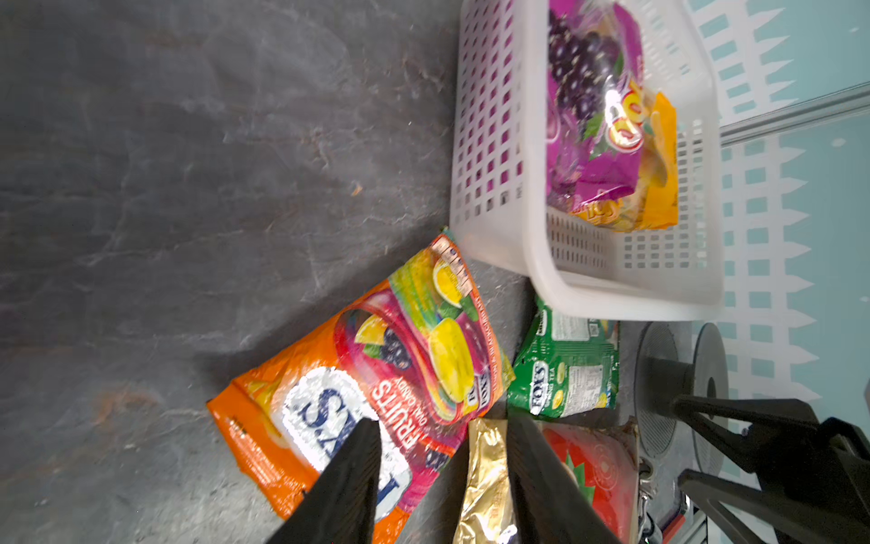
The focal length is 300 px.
What distance is the purple candy bag at (596, 114) from the camera at?
=> About 23.5 centimetres from the camera.
Gripper-to-purple candy bag at (596, 114) alignment offset, please.
=> Move 12.1 centimetres right and 7.8 centimetres up.
Euclidean distance, fingertips → the green candy bag at (566, 365)?
=> 23.1 centimetres in a straight line.
If the gripper moves 10 centimetres in the direction it points, is it still short of the white basket at (645, 274), or not? Reply YES or NO.
=> YES
Lateral offset direction of the white basket at (645, 274) relative to the TCP: left or right?
=> Right, I think.
